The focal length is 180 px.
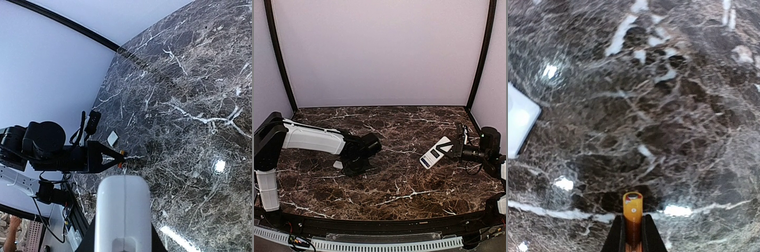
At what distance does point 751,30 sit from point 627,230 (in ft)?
0.471

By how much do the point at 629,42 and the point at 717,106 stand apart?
0.191ft

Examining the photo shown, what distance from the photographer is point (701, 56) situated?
0.088m

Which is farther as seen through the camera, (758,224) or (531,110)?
(758,224)

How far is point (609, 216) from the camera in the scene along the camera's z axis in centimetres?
9.4

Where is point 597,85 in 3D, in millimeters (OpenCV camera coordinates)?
(-18, -20, 85)

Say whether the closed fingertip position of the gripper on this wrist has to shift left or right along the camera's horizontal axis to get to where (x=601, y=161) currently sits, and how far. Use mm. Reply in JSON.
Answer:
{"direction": "left", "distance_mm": 17}

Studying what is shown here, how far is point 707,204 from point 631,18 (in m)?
0.116

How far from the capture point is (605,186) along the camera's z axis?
0.092m

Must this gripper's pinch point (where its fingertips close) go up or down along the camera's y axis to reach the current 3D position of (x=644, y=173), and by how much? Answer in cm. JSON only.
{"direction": "up", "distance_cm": 2.9}

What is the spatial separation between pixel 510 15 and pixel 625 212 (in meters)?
0.130

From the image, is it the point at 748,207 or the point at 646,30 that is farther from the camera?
the point at 748,207

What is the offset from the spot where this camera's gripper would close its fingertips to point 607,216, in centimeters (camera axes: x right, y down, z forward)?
(-1.6, -0.2, 0.2)

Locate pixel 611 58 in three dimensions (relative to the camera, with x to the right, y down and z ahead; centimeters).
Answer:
(-1.1, -3.3, 8.4)

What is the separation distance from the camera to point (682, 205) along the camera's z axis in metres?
0.098

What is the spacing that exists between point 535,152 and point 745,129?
0.121 m

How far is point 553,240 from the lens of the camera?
94mm

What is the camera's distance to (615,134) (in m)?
0.089

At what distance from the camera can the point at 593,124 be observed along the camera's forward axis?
0.286 feet

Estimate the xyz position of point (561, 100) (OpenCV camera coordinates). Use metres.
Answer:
(-0.036, -0.013, 0.084)

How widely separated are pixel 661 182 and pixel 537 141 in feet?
0.232

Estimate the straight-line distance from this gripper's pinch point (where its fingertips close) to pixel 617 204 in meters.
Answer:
0.014

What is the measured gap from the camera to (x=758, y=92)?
0.307ft

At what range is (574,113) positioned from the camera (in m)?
0.086
